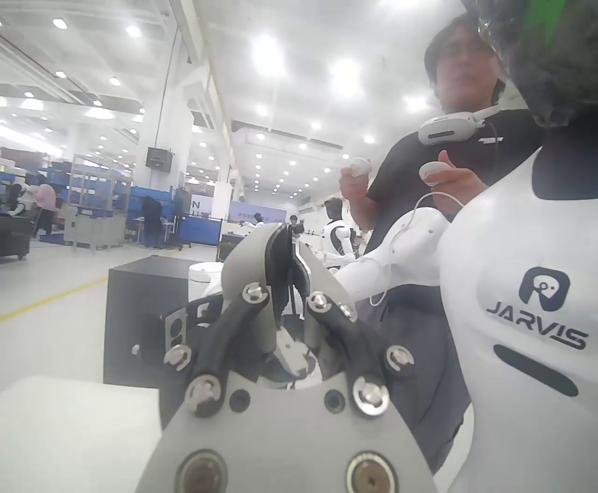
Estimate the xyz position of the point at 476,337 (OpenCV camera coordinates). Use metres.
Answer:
(0.193, 0.094, 0.221)

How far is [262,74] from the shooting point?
18.363ft

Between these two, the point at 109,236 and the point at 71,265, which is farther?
the point at 109,236

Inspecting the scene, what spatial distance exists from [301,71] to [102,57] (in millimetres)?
4810

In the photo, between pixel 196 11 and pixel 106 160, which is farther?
pixel 106 160

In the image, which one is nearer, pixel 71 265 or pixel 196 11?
pixel 71 265

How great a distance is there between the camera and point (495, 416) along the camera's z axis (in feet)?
0.73

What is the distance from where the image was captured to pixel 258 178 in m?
7.78

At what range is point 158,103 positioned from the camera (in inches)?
216.05

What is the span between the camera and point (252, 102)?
21.005 ft

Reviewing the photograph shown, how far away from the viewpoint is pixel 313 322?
0.290 ft

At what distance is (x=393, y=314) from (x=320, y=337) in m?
0.61

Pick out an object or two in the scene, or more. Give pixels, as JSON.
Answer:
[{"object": "thin dark zip tie strand", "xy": [293, 301]}]

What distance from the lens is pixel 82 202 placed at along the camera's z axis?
4.41 m

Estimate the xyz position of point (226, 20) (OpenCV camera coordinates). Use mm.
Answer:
(-1409, -5002, 4593)

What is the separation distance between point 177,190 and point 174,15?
13.141 feet

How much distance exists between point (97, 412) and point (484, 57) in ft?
4.56

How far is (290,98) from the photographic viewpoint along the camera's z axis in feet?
19.79
